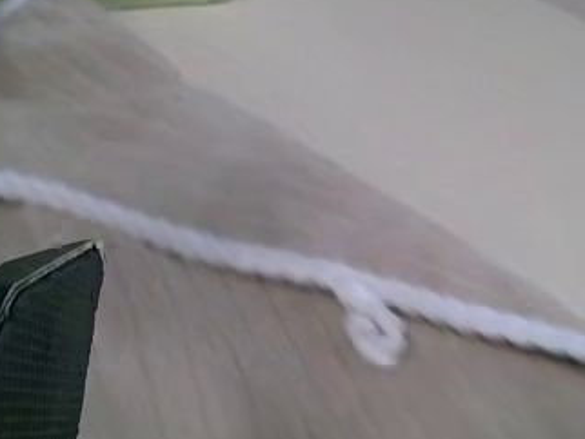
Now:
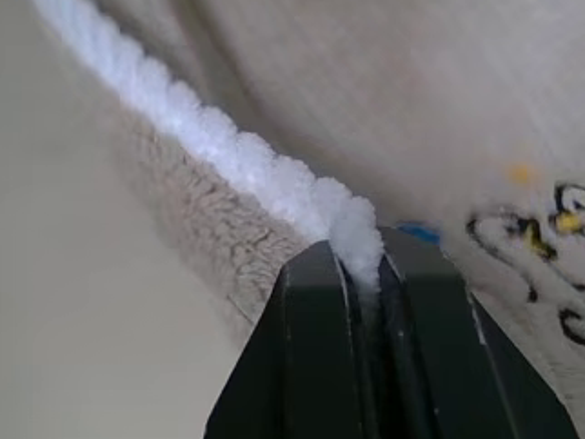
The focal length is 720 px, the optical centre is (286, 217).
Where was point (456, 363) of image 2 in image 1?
on the gripper
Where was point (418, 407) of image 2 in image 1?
on the gripper
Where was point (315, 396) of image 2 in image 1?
on the gripper
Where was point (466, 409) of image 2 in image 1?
on the gripper
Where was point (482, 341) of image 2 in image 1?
on the gripper
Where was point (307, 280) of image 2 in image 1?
on the gripper
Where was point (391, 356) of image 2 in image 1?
on the gripper
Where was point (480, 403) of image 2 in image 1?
on the gripper
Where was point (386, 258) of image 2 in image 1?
on the gripper
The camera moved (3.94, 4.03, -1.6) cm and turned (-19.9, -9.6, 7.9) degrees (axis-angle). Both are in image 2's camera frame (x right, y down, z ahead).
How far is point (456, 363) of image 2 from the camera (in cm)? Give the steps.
In image 1: it moves with the camera, so can't triangulate
Depth ~ 6.5 cm
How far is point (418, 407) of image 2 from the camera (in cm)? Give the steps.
In image 1: it moves with the camera, so can't triangulate
Depth ~ 6.3 cm
